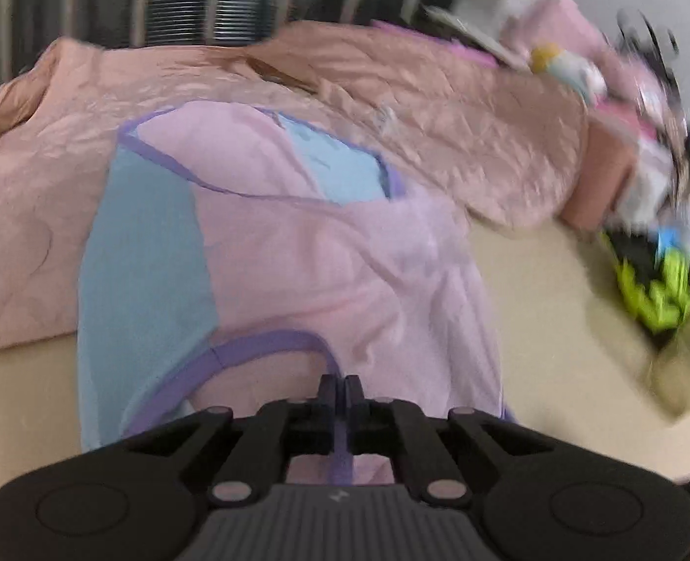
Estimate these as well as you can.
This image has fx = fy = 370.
**The point at column 327, row 362 further away than the point at column 43, row 139?**
No.

**The point at column 209, row 462 — depth in centimeters? No need to be exact.**
It's about 7 cm away.

**Estimate the distance from the camera to the point at column 256, row 69. Measure in centimeters. No need to be exact.**
Its depth is about 54 cm.

**Kindly provide the distance between the point at column 302, row 350 and the point at column 43, row 139. Measure in centimeters. No need to be exact.**
Approximately 40 cm.

**Compared with the point at column 447, row 50, is the point at column 302, row 350 farther from the camera?**
No.

**I'd like to know the distance between the point at column 447, row 50 and the point at column 256, row 69. Measure in centimeters. No need to be exact.**
It comes to 31 cm.

**Where along the depth axis is the point at column 106, row 242, counting from the camera in centimeters? No need to be exact.**
Close to 20 cm.

